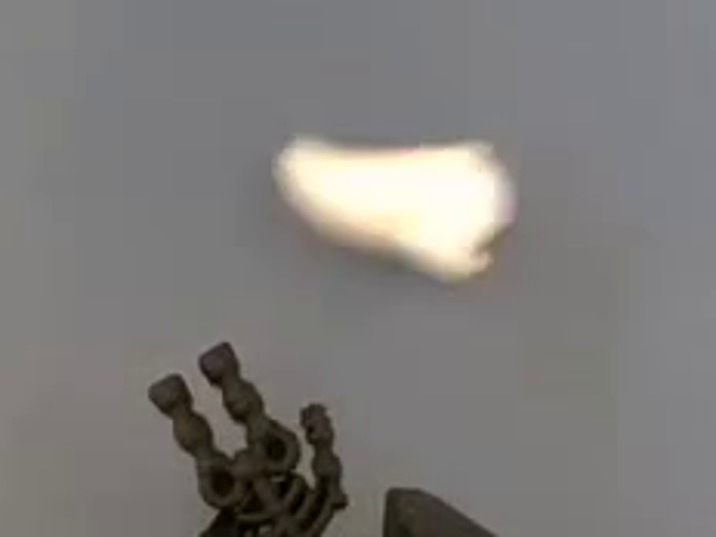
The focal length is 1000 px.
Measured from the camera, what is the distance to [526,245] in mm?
147

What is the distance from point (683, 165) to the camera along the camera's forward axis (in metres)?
0.16

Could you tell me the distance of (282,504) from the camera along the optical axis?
0.10m

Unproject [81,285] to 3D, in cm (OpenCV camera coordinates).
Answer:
(-3.8, 0.2, 13.4)

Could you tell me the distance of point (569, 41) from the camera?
0.17 metres

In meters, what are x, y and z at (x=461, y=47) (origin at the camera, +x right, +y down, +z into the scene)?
(0.015, -0.033, 0.162)

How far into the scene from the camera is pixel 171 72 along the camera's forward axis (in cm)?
15.3

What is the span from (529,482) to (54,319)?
0.216 ft

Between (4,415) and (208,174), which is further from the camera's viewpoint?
(208,174)

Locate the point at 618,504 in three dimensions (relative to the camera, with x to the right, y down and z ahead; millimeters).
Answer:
(32, 30, 131)

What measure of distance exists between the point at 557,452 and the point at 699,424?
1.9 cm

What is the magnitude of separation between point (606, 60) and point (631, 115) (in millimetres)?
10

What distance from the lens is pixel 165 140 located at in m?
0.15

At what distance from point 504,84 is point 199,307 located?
0.06 m

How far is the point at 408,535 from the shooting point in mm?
92

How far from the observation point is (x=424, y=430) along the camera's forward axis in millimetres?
132

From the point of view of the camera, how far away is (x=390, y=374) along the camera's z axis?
13.5cm

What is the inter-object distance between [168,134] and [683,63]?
79 mm

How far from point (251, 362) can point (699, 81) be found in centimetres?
8.2
